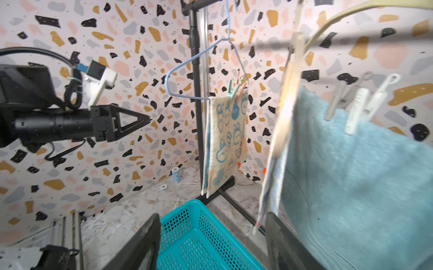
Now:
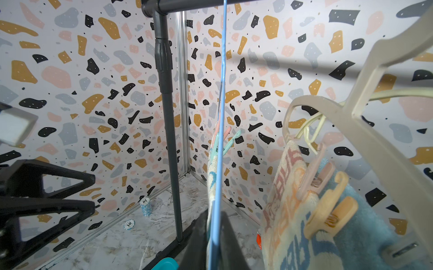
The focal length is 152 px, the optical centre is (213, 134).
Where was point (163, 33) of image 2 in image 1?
[194, 23]
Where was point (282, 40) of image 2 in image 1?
[281, 26]
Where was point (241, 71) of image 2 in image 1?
[252, 56]
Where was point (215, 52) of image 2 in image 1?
[231, 46]
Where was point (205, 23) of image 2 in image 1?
[222, 24]
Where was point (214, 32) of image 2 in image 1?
[230, 30]
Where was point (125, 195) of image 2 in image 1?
[160, 167]
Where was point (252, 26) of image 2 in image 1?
[258, 20]
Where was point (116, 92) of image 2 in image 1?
[157, 81]
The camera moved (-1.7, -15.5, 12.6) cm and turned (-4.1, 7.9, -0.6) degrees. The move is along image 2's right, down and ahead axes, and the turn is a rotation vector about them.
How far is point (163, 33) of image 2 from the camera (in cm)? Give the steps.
Match in image 1: (194, 23)
Lens distortion: small, but non-square pixels can throw off triangulation
Depth by eye ~ 27.3 cm
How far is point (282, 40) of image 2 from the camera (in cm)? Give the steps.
Match in image 1: (281, 26)
Lens distortion: small, but non-square pixels can throw off triangulation
Depth by eye ~ 41.8 cm
